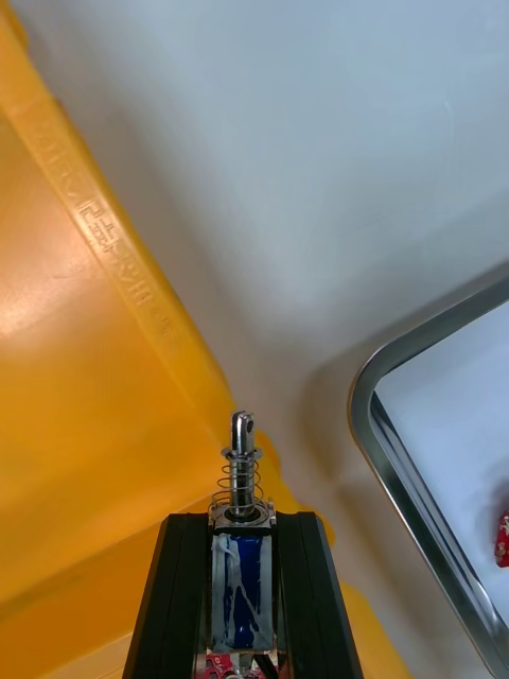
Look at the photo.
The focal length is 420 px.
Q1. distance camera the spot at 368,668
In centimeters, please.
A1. 19.8 cm.

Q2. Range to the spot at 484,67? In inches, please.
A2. 7.9 in.

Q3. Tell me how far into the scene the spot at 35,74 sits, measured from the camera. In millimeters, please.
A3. 138 mm.

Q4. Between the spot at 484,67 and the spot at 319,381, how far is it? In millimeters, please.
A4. 178 mm.

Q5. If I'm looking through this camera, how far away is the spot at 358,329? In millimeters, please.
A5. 229 mm.

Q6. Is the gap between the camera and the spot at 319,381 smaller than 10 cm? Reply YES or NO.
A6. NO.

